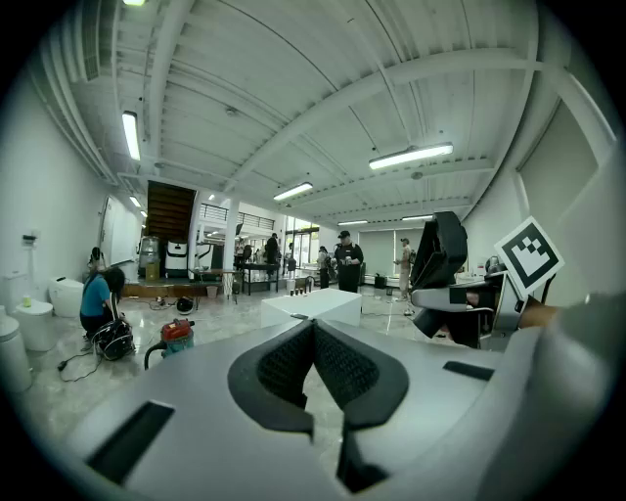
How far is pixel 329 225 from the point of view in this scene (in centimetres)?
522.9

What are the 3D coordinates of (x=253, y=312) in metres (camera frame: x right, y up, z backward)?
(-1.090, -1.251, -2.587)

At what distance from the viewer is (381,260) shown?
503.1 cm

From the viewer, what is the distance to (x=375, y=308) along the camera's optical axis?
2.97 meters

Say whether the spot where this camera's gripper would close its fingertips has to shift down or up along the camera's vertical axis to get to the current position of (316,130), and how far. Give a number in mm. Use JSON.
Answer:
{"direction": "up", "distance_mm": 1631}

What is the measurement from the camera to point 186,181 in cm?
266.4

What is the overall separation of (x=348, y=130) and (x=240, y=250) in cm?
426.6

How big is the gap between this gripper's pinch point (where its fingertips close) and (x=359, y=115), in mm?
2148

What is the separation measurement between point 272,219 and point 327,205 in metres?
1.92

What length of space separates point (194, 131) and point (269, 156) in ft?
4.04

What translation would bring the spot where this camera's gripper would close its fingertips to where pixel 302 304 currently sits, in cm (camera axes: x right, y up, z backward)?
(-10.4, -62.7, -156.7)

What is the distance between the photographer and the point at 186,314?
6.371 ft

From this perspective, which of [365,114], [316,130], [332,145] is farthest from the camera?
[332,145]

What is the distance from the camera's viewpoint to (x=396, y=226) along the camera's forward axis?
482.9 cm

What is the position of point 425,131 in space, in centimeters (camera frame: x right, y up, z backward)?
(148.3, 149.5, -131.1)

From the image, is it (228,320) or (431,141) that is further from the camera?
(228,320)

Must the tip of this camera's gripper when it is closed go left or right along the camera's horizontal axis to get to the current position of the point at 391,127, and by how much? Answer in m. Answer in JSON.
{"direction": "right", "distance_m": 1.041}

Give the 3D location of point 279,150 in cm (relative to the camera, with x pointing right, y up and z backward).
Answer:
(-50.8, 157.1, -210.3)

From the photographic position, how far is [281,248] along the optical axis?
16.203ft

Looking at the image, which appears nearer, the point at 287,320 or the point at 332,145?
the point at 287,320

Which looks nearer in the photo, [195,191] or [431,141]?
[431,141]

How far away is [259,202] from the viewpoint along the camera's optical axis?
13.142 ft

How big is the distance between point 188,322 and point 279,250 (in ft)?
11.89

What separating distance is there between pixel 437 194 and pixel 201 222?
6.20 meters

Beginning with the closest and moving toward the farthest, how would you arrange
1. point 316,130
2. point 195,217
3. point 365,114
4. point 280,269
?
point 365,114 → point 316,130 → point 195,217 → point 280,269

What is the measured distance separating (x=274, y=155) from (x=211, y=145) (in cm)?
106.4

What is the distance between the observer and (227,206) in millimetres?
3854
